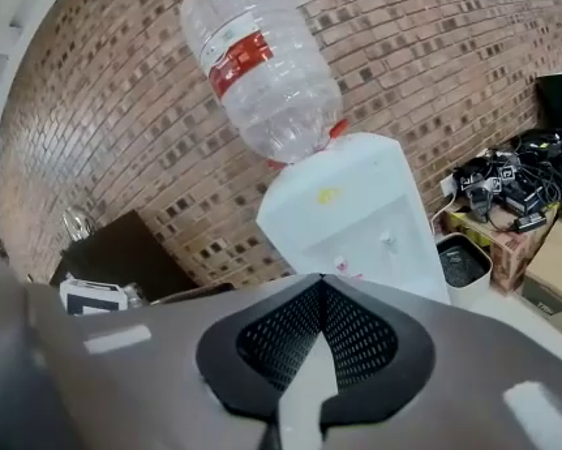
Which is closer to the camera if you compare the dispenser at 352,217 and the point at 377,63? Going with the dispenser at 352,217.
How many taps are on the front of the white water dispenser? Two
Estimate how far from the lens the point at 502,245 is. Around 16.0 inches.
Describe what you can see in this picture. A black gripper is in front of a grey surface, with a white water dispenser topped by a clear bottle, a bin and a pile of black cables and adapters by a brick wall behind it.
At what distance from the camera does the point at 248,180 appear? Depth: 29.4 inches.
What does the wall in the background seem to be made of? Brick
